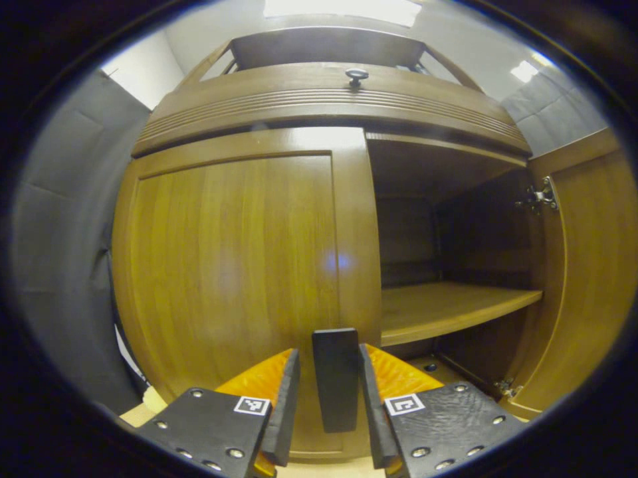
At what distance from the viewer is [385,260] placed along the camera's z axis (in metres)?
0.606

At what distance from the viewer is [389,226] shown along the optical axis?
1.975 feet

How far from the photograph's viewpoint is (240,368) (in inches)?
6.87

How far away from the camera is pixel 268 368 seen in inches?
4.01

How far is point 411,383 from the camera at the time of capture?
74mm

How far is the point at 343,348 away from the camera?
13.1 cm

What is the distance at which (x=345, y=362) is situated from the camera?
0.422 feet

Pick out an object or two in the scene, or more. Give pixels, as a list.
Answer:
- wooden shoe cabinet (326,99)
- inner shelf (453,308)
